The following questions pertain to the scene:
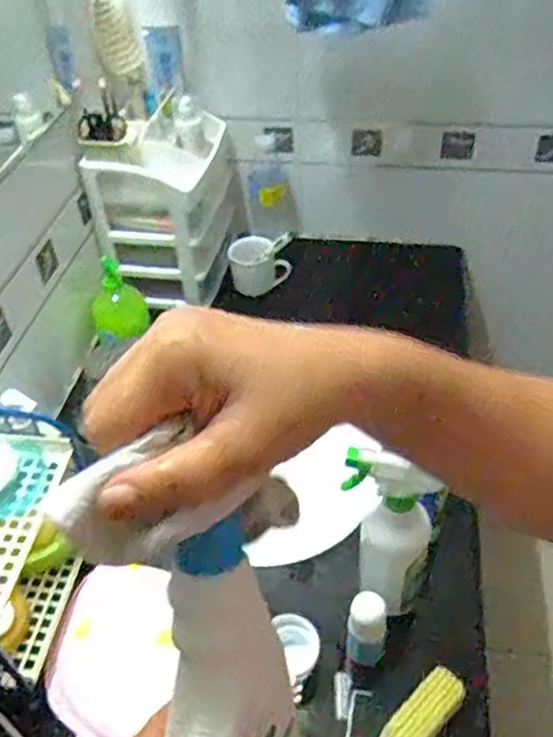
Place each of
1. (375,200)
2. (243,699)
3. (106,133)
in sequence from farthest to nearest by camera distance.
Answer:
(375,200), (106,133), (243,699)

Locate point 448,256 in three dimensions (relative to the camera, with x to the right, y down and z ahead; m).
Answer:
(0.328, -0.214, 1.293)

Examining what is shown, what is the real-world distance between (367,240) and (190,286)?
0.37m

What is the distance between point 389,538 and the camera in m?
0.67

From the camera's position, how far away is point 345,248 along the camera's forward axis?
1306 millimetres

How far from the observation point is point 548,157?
111.4 centimetres

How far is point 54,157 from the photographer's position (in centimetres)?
100.9

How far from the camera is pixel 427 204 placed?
123.3 centimetres

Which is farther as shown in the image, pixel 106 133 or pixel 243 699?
pixel 106 133

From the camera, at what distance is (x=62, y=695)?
682 mm

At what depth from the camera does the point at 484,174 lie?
117.0 cm

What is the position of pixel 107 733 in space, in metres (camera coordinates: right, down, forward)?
(-0.164, 0.354, 0.666)

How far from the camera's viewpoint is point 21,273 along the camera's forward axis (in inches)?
42.85

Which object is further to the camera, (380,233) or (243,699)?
(380,233)

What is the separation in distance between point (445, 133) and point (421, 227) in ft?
0.59

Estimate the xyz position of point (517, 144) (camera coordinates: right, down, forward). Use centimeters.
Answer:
(39.7, -37.0, 111.1)

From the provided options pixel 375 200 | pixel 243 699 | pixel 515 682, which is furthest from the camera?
pixel 515 682

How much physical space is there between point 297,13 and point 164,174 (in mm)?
298

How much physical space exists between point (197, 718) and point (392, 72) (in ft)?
3.21

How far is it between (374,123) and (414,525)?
77.4 centimetres

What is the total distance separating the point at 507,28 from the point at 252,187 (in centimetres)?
48.9

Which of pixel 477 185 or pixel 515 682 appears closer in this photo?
pixel 477 185

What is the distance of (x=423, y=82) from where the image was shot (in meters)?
1.07
